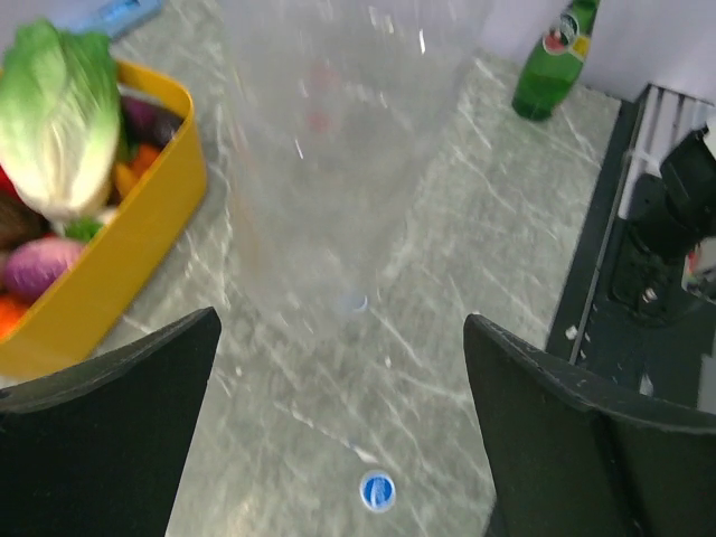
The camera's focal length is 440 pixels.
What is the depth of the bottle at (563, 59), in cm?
53.7
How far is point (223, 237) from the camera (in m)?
0.483
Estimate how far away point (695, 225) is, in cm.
42.0
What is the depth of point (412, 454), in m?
0.387
